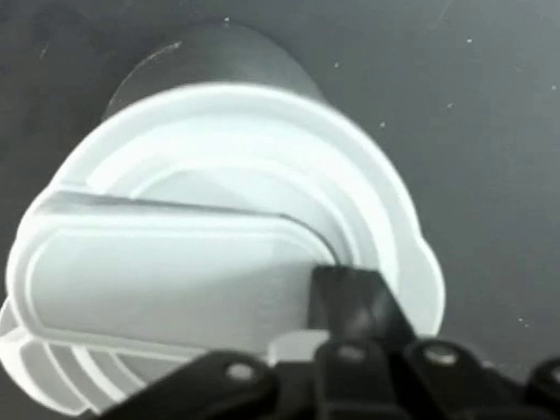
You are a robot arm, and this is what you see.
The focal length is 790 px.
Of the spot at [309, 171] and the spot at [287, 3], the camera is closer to the spot at [309, 171].
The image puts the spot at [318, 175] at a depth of 174 millimeters.
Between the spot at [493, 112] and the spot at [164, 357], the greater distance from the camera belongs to the spot at [493, 112].
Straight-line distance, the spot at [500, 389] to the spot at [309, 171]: 68 millimeters.
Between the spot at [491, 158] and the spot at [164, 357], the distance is 286 millimeters.
